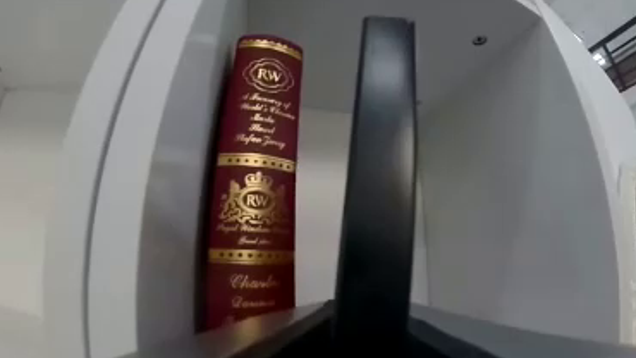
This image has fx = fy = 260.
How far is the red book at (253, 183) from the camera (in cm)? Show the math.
True size ≈ 4.3 cm
Edges: (211, 182), (295, 185)
Apparent size = √((295 - 211)² + (185 - 182)²) = 84 px
Distance = focal length · true size / apparent size = 260 · 4.3 / 84 = 13.3 cm
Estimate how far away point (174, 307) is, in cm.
7.8
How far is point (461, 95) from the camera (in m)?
0.30
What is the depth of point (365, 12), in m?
0.20
